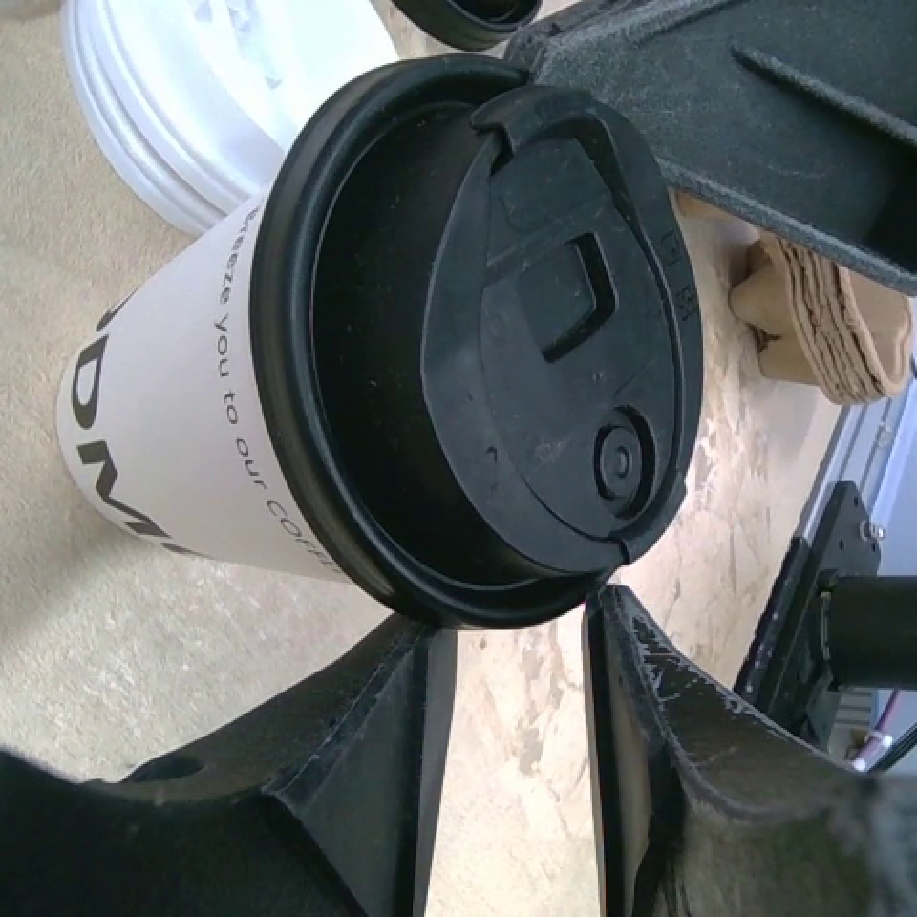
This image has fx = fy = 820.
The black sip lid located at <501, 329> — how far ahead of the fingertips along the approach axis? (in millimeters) 12
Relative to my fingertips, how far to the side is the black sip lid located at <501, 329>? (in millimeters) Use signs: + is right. -1
